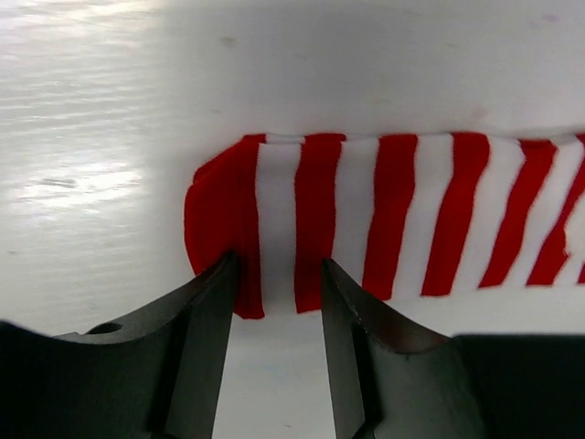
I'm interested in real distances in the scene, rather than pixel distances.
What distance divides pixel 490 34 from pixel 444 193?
0.063 meters

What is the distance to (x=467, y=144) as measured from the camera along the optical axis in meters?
0.147

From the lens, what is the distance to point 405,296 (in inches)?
6.94

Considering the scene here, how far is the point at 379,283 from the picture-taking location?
0.557ft

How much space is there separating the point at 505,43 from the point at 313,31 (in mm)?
77

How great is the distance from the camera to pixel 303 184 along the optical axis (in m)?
0.143

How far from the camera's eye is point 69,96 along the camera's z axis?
11.5 centimetres

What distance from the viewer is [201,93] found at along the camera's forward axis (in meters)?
0.123

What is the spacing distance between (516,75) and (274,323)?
0.151m

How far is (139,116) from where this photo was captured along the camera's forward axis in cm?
12.3

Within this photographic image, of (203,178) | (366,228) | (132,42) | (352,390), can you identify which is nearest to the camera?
(352,390)

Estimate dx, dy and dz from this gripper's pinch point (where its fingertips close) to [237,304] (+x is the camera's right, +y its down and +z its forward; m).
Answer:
(-0.019, 0.020, 0.015)

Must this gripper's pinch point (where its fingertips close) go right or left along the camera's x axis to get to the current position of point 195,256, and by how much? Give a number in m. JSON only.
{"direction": "left", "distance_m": 0.034}

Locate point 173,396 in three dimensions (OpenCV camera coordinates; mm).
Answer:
(-25, 37, 75)

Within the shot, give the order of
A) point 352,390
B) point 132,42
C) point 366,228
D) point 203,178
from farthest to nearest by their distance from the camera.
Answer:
point 366,228, point 203,178, point 132,42, point 352,390

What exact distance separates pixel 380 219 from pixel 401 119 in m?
0.043

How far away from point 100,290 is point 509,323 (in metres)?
0.223

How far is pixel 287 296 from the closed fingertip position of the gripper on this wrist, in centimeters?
2.5

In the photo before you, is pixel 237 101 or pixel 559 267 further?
pixel 559 267

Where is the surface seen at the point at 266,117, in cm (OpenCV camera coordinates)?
(-0.9, -3.8, 13.2)

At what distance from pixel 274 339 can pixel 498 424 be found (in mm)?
159

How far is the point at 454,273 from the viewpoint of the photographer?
0.175m

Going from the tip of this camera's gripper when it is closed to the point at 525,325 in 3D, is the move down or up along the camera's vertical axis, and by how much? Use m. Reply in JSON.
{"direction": "down", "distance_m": 0.045}

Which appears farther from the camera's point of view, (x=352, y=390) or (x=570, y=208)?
(x=570, y=208)

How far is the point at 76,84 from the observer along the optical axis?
115 millimetres

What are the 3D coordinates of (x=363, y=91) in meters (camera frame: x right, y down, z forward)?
(0.027, -0.049, 0.135)

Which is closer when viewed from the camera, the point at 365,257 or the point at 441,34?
the point at 441,34
